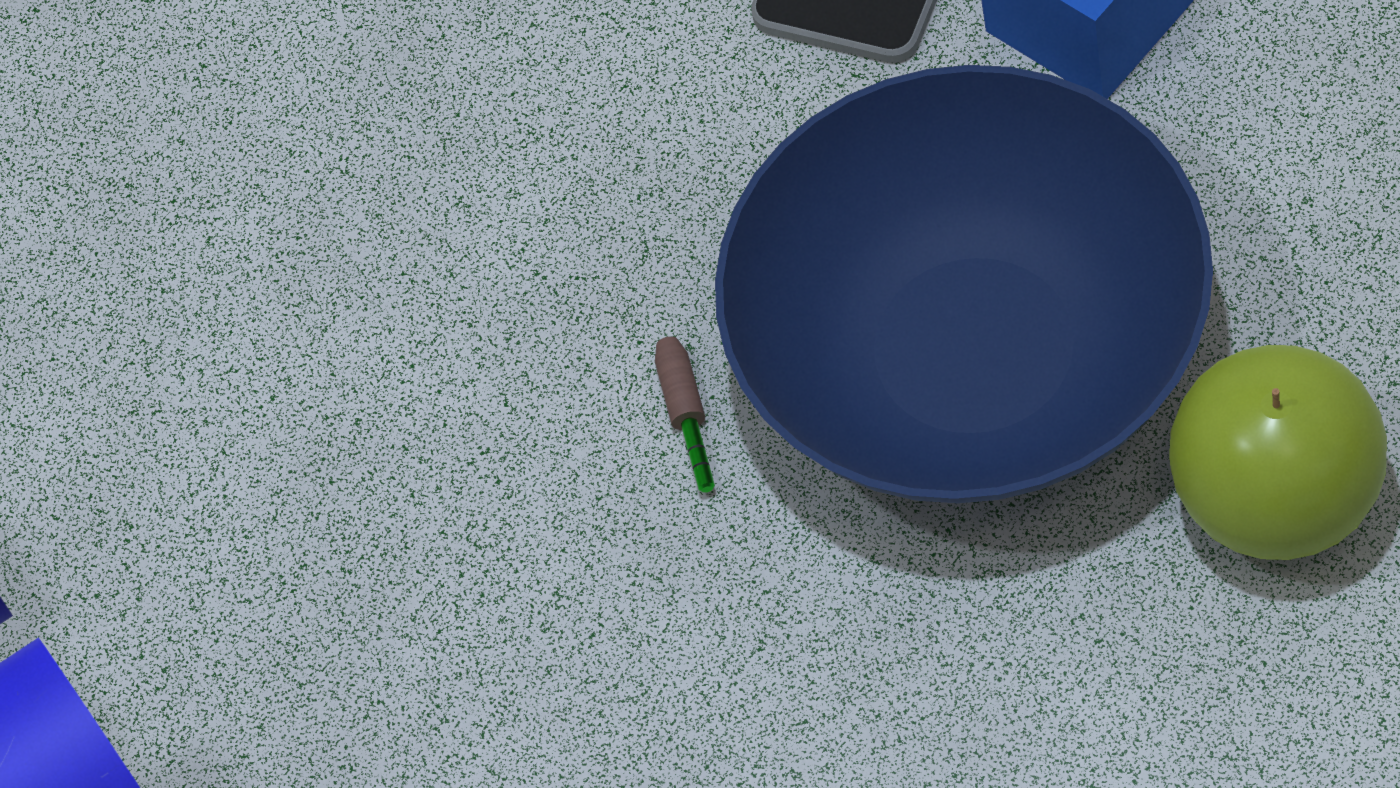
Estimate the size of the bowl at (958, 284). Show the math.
Real size ≈ 17.9 cm
Endpoints: (715, 284), (1211, 284)
Apparent size = 1211 − 715 = 496 px
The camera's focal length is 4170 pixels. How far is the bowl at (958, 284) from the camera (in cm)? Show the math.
Distance from the camera = focal length × real size ÷ apparent size = 4170 × 17.9 ÷ 496 = 150.5 cm
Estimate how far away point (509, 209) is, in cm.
160.9
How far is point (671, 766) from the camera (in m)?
1.489
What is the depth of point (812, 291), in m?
1.555
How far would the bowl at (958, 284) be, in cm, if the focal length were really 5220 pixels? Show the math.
Distance from the camera = focal length × real size ÷ apparent size = 5220 × 17.9 ÷ 496 = 188.4 cm
